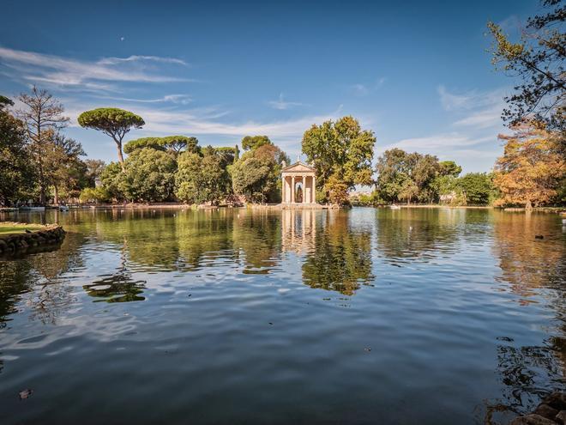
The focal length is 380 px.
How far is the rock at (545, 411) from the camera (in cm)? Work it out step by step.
Edge pixels: (537, 407), (556, 414)
True span ≈ 26.5 cm
Apparent span = √((556 − 537)² + (414 − 407)²) = 20 px
Distance = focal length × true span / apparent span = 380 × 26.5 / 20 = 503.5 cm
